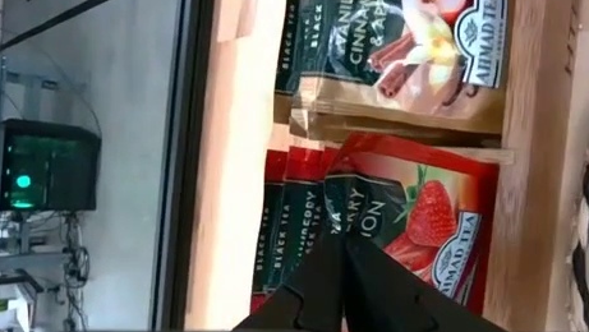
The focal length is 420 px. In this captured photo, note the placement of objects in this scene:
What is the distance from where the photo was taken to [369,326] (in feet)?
0.24

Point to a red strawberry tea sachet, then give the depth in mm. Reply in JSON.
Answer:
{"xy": [437, 222], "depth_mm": 126}

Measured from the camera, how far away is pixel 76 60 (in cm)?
280.0

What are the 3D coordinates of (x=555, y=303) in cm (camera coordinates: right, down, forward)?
(9.4, 5.0, 14.4)

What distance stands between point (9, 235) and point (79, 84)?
40.69 inches

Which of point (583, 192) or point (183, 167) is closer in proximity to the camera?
point (583, 192)

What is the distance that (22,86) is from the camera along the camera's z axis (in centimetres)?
307.7

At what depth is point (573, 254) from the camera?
140mm

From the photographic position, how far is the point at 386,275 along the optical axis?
78mm

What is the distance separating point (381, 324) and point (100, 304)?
2.67 metres

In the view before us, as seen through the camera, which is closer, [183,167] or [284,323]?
[284,323]

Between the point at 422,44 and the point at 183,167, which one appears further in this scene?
the point at 183,167

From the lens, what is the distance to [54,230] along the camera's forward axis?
263.8cm

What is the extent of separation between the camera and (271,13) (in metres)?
0.27

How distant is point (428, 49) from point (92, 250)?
2708mm

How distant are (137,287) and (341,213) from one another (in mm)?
2209

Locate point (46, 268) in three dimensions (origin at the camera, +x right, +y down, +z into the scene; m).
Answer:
(-1.578, 0.657, 2.643)

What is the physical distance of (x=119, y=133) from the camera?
2321mm
